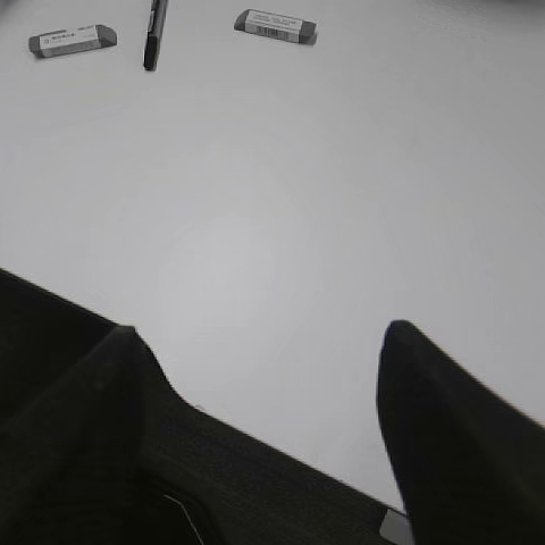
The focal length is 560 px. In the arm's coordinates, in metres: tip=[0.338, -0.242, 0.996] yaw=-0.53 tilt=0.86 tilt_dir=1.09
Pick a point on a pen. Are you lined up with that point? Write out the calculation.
Pen: at (158, 16)
Where the gripper would land if lowered vertically: (276, 457)
Offset right in the picture: about -0.088 m
Offset up in the picture: about 0.330 m
Picture right, in the arm's axes = (cos(yaw), sin(yaw)) = (cos(-0.53), sin(-0.53)) = (0.863, -0.506)
Picture up, in the arm's axes = (-sin(yaw), cos(yaw)) = (0.506, 0.863)
Move = offset right * picture right + offset up * picture up = -0.088 * (0.863, -0.506) + 0.330 * (0.506, 0.863) = (0.091, 0.329) m
New position = tip + move = (0.338, -0.242) + (0.091, 0.329) = (0.429, 0.087) m
Length of the move = sqrt(0.091^2 + 0.329^2) = 0.341 m
Lined up (within 0.02 m)? 0.341 >= 0.02, so no
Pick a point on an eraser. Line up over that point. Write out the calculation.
Eraser: at (288, 28)
Where the gripper would land if lowered vertically: (276, 457)
Offset right in the picture: about 0.015 m
Offset up in the picture: about 0.311 m
Picture right, in the arm's axes = (cos(yaw), sin(yaw)) = (cos(-0.53), sin(-0.53)) = (0.863, -0.506)
Picture up, in the arm's axes = (-sin(yaw), cos(yaw)) = (0.506, 0.863)
Move = offset right * picture right + offset up * picture up = 0.015 * (0.863, -0.506) + 0.311 * (0.506, 0.863) = (0.170, 0.261) m
New position = tip + move = (0.338, -0.242) + (0.170, 0.261) = (0.508, 0.019) m
Length of the move = sqrt(0.170^2 + 0.261^2) = 0.311 m
Lined up to begin with (within 0.02 m)? 0.311 >= 0.02, so no
